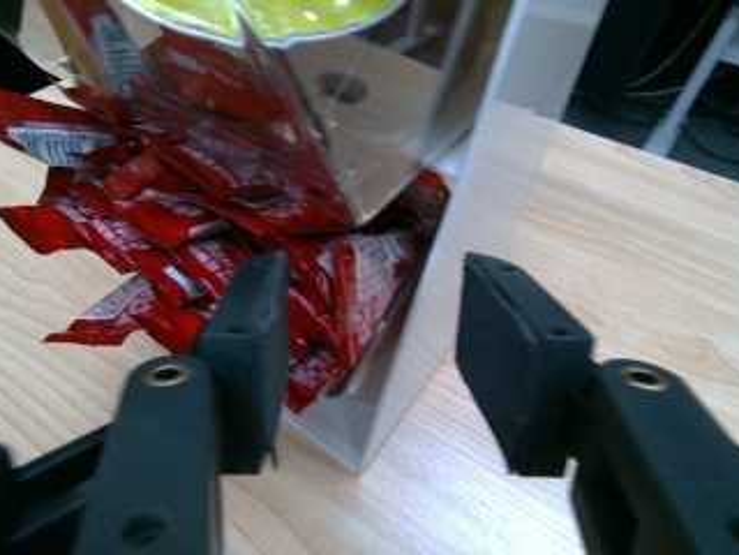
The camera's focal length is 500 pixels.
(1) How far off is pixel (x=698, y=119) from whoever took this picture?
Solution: 167.6 centimeters.
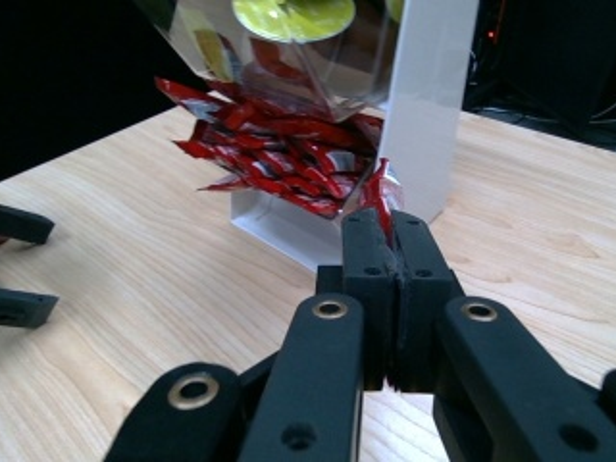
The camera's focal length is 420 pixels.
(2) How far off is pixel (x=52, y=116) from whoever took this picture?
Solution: 90.2 centimeters.
